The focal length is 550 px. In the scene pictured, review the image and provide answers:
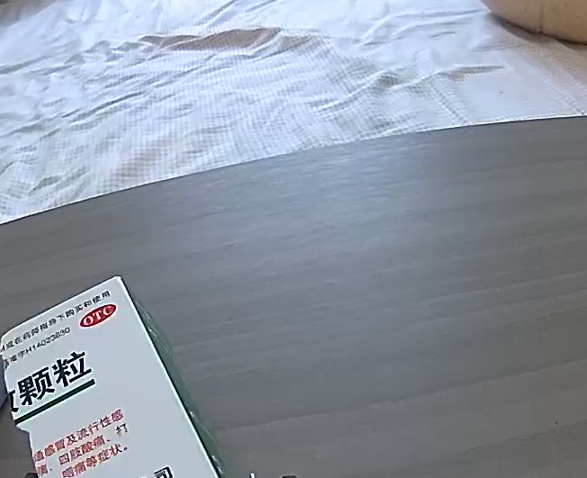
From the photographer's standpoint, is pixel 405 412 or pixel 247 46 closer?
pixel 405 412

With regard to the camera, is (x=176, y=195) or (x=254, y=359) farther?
(x=176, y=195)

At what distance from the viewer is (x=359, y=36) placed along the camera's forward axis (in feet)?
2.31

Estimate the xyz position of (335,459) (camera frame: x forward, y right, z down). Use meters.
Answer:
(0.160, 0.015, 0.066)

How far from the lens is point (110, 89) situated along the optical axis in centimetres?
67.8

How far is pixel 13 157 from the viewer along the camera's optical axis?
0.57 m

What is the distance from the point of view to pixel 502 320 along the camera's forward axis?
0.20 meters

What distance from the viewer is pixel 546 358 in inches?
7.07

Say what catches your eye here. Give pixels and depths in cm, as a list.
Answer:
- white-and-green medicine box (126,458): 9.6 cm

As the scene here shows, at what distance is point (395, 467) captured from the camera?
15.6cm

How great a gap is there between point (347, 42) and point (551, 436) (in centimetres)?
61.1

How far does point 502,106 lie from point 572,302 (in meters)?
0.38

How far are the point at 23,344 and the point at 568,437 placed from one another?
166 mm

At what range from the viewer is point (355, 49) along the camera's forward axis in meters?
0.66

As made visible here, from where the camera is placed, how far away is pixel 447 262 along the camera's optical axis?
0.22 meters

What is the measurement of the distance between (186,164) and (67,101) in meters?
0.29

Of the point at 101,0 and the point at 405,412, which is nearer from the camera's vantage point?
the point at 405,412

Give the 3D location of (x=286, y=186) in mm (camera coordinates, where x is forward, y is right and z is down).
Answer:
(273, -3, -26)
